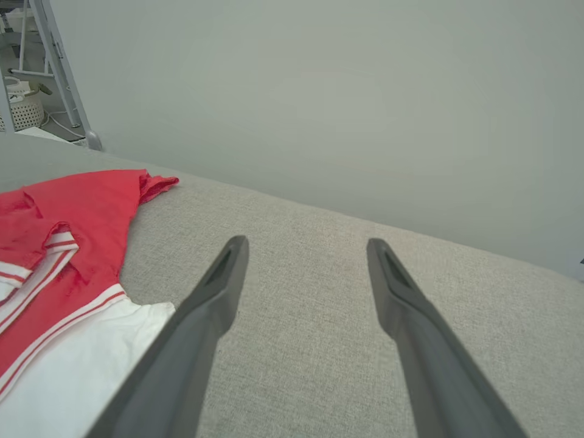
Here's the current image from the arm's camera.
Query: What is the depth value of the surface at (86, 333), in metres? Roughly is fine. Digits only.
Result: 0.23
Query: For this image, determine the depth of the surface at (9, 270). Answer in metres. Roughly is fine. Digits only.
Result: 0.25
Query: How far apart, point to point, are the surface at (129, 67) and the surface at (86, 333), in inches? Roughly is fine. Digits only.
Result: 24
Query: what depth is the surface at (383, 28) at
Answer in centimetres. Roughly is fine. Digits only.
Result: 42
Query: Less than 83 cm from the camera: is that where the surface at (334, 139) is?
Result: yes
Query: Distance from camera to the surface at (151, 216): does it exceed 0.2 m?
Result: yes
